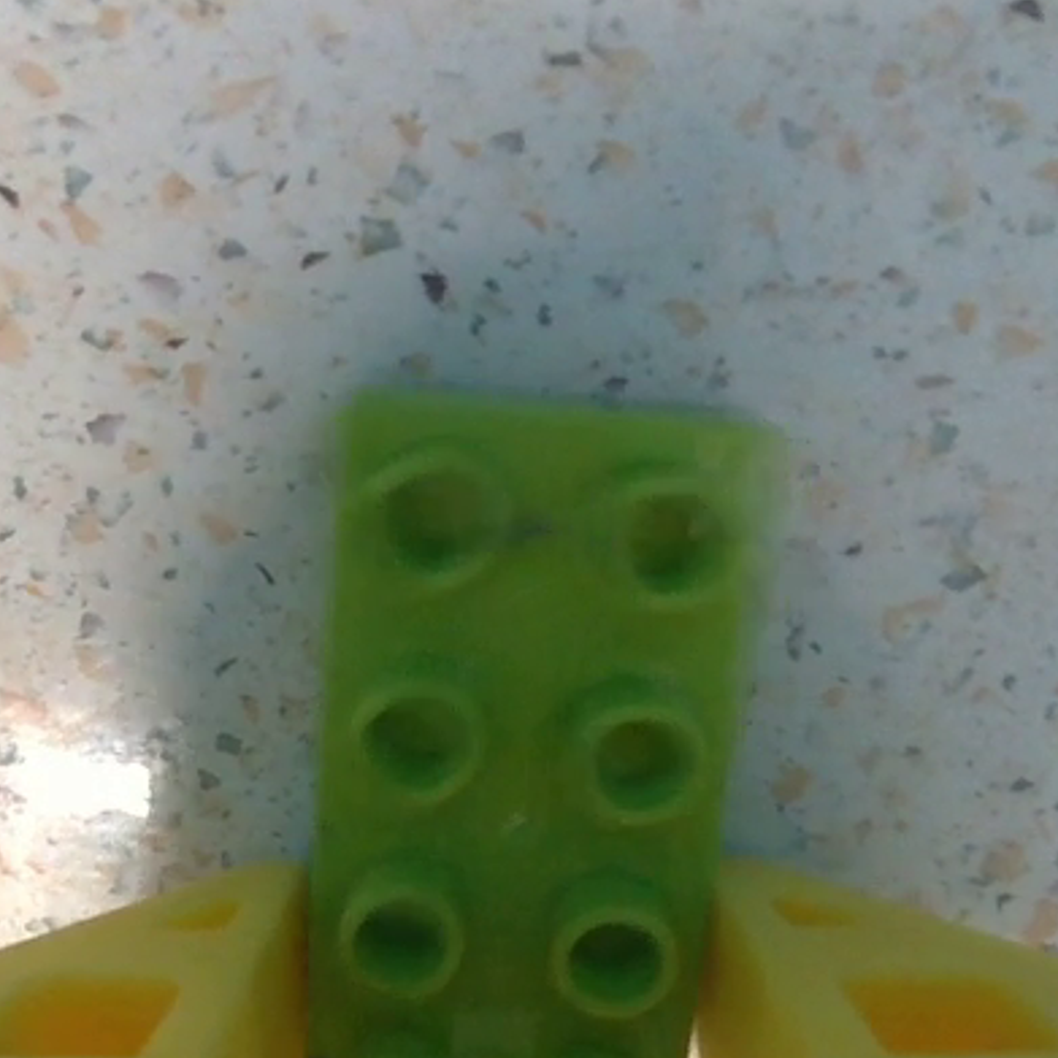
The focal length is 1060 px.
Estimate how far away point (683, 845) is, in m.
0.079
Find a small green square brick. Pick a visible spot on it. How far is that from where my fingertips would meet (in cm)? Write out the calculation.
Where the fingertips would meet: pixel (501, 913), depth ~ 9.3 cm
Small green square brick: pixel (556, 564), depth ~ 7.5 cm
Ahead = object depth - fingertip depth = 7.5 - 9.3 = -1.8 cm
Right of the fingertips ~ 0.4 cm
Down from the fingertips ~ -3.1 cm
Distance = sqrt(ahead**2 + right**2 + down**2) = sqrt((-1.8)**2 + 0.4**2 + (-3.1)**2) = 3.6 cm
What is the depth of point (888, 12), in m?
0.076
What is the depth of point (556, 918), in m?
0.079
